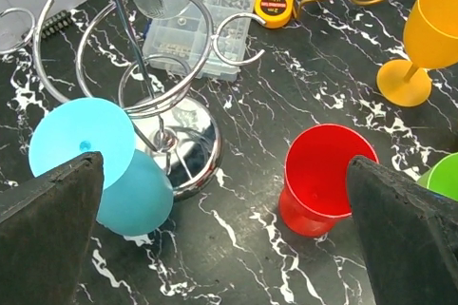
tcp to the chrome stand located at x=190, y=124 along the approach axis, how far I'd say 10.0 inches.
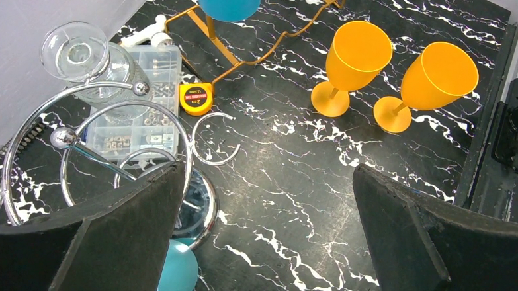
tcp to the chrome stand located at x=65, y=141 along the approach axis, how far I'd say 1.0 inches.
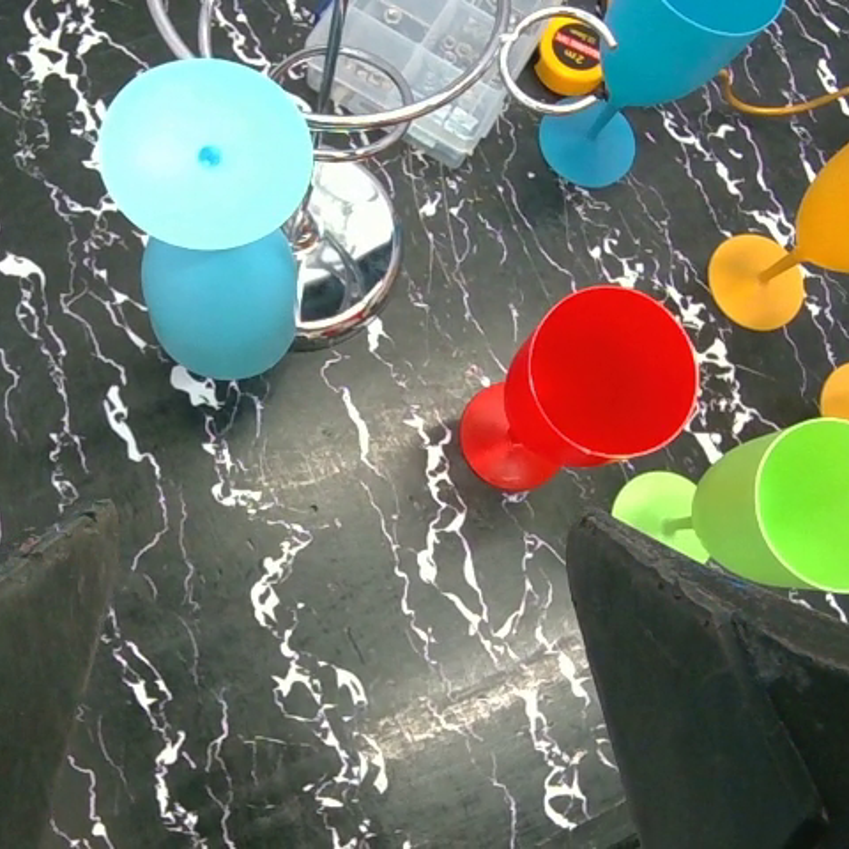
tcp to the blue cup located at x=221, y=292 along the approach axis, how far I'd say 7.3 inches.
